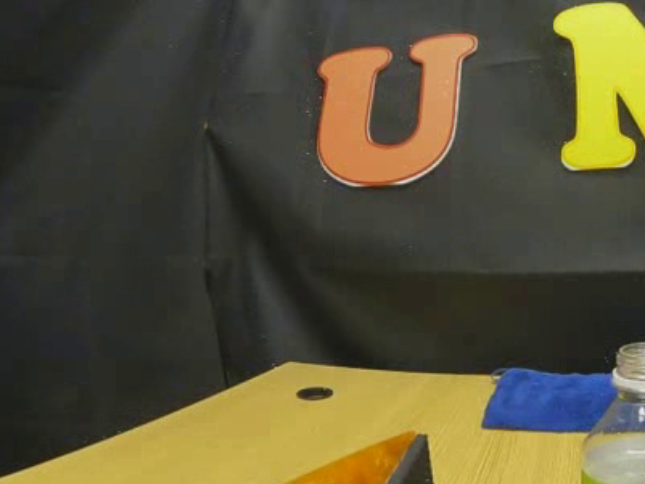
Input: what is distance between the point at x=185, y=145 and the point at x=235, y=4
Use centimeters. Digits only.
Output: 38.8
Input: What's the distance to the point at x=250, y=324 from the camera position in centimeters? Digits only.
Output: 96.8
Input: Which lies at the greater depth: the point at x=410, y=12 or the point at x=547, y=460?
Output: point at x=410, y=12
Input: Going by depth from the camera, is the point at x=595, y=134 the nearer one relative to the point at x=185, y=145?
Output: yes
Input: How much distance separates the camera from the point at x=235, y=4 in centimeters? Digits only.
Output: 105.2
